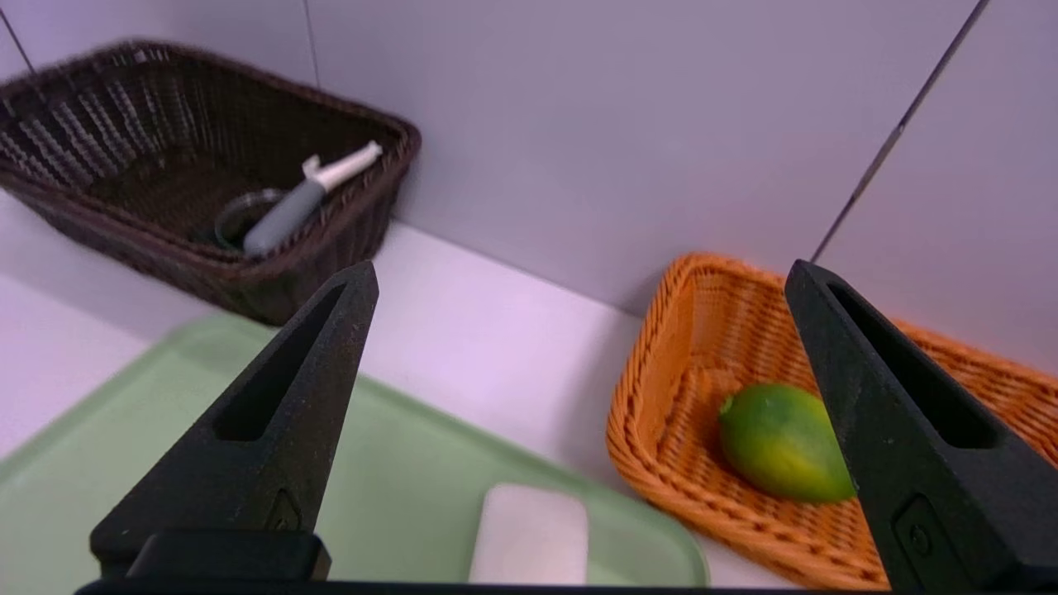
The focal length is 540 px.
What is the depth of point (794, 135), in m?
0.316
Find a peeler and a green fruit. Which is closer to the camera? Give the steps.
Peeler: pixel (302, 202), depth ≈ 37.6 cm
Green fruit: pixel (780, 442), depth ≈ 30.0 cm
Depths: 30.0 < 37.6
Closer to the camera: green fruit
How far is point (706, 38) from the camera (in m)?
0.302
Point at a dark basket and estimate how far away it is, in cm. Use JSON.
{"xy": [99, 99], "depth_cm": 44.6}
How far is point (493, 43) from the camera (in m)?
0.356
